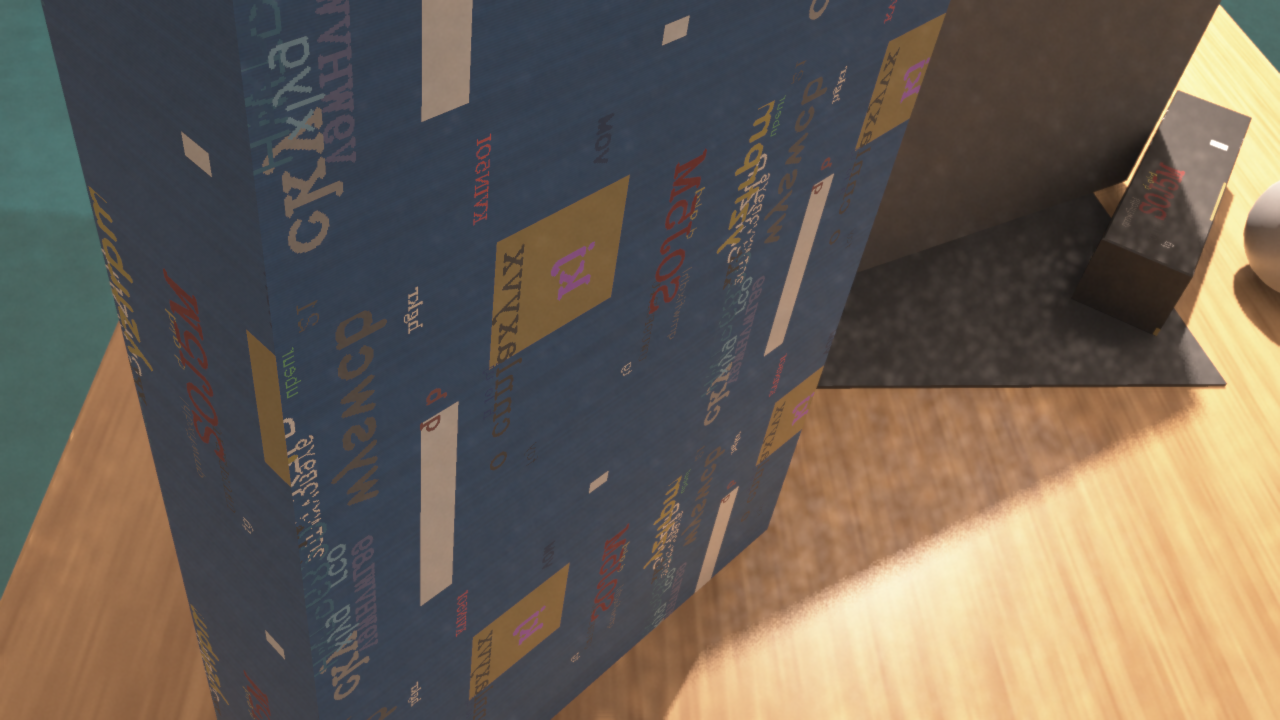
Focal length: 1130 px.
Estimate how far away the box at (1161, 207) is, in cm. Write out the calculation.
Actual span ≈ 4.4 cm
Opposite edges: (1126, 190), (1209, 231)
Span in pixels = √((1209 − 1126)² + (231 − 190)²) = 93 px
Depth = focal length × actual span / span in pixels = 1130 × 4.4 / 93 = 53.5 cm
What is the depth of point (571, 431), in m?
0.261
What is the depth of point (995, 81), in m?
0.514
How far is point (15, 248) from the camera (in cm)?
176.2
